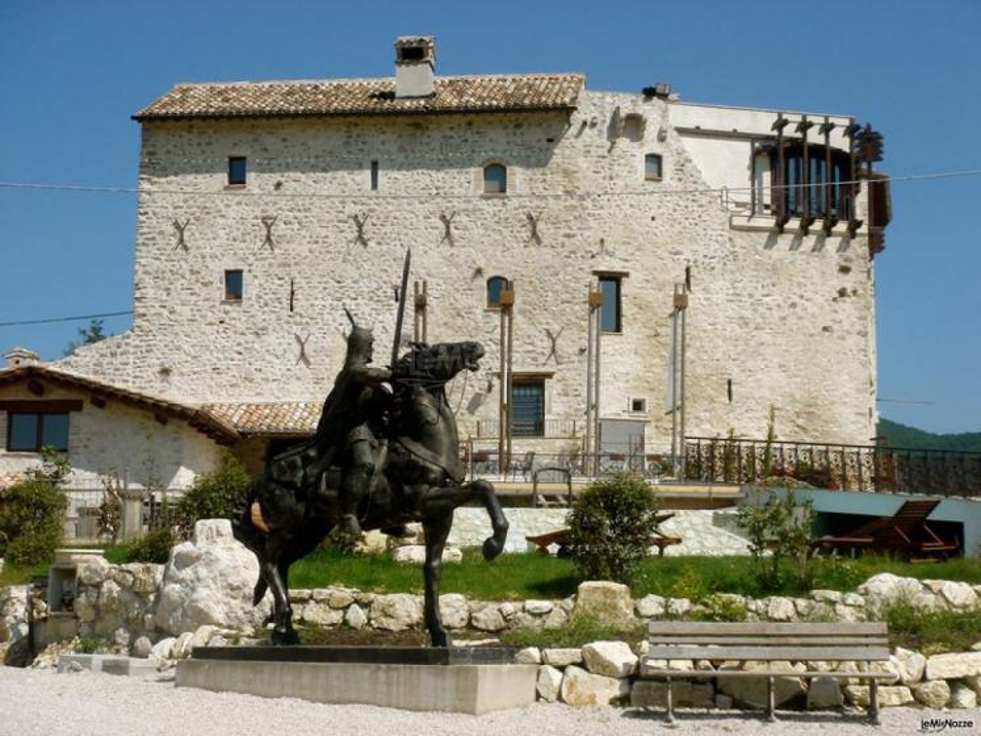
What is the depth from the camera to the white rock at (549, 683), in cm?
1298.4
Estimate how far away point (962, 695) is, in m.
13.273
